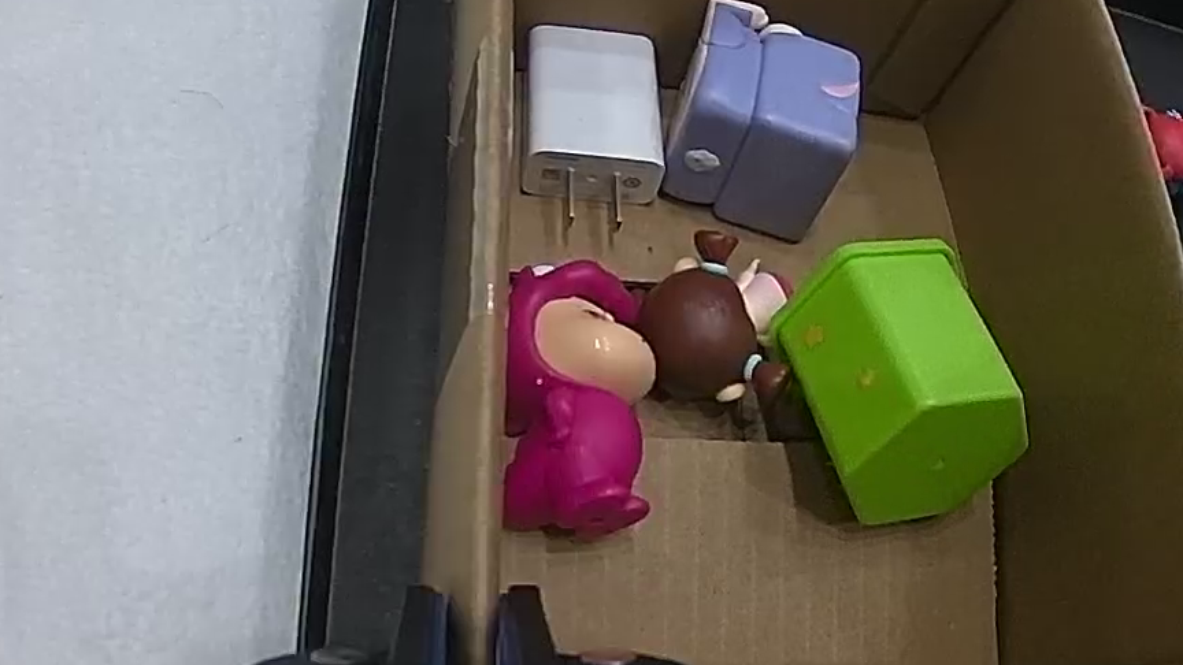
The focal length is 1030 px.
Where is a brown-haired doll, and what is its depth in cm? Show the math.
Pixel: (694, 316)
Edges: (678, 263), (730, 401)
Apparent size = sqrt((730 - 678)**2 + (401 - 263)**2) = 147 px
Real size ~ 3.8 cm
Distance = focal length * real size / apparent size = 1030 * 3.8 / 147 = 26.6 cm
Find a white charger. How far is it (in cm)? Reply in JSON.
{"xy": [589, 82], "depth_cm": 28.1}
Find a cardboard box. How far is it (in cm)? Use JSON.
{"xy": [1068, 606], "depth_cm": 21.9}
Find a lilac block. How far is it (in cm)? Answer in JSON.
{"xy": [801, 137], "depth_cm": 24.9}
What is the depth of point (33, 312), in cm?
28.4
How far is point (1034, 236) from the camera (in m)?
0.251
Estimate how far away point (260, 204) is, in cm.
30.1
